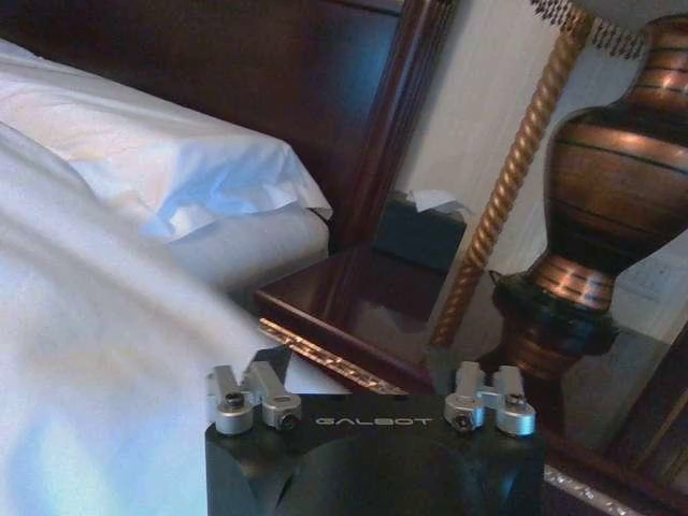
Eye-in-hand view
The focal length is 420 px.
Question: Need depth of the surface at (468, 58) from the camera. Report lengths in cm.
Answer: 83.0 centimetres

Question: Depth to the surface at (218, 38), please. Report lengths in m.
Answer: 0.966 metres

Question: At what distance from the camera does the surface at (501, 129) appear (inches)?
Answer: 32.7 inches

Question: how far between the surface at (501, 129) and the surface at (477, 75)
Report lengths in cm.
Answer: 11.6 centimetres

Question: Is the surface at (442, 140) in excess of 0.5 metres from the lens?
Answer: Yes

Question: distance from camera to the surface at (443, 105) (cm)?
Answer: 86.9 centimetres

